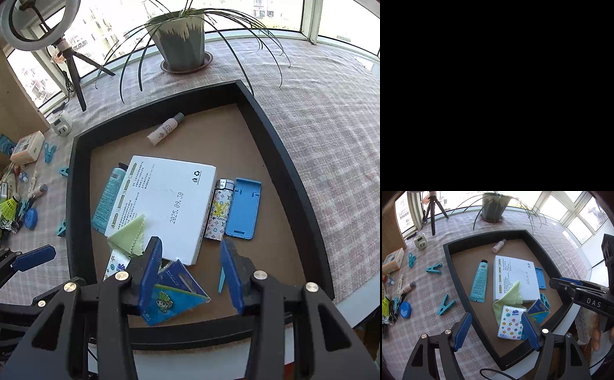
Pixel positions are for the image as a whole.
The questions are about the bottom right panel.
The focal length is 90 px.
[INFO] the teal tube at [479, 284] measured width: 3.1 centimetres
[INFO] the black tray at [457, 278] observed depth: 16.9 centimetres
